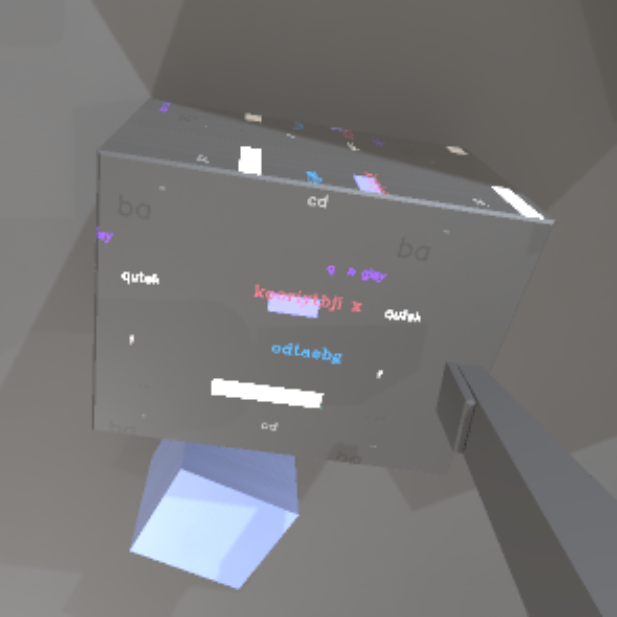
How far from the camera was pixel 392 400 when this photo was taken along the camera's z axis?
0.16m

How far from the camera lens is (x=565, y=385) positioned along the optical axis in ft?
0.79

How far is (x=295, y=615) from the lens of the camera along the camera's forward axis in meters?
0.30

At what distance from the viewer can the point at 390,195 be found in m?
0.13

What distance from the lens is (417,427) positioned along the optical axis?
161mm

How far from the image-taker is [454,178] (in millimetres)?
155

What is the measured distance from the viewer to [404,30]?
17.7 cm

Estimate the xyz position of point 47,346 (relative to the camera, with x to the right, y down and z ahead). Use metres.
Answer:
(-0.100, 0.015, 0.217)

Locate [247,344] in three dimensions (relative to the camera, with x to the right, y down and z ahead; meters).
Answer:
(-0.015, 0.009, 0.145)

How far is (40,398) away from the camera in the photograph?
8.97 inches
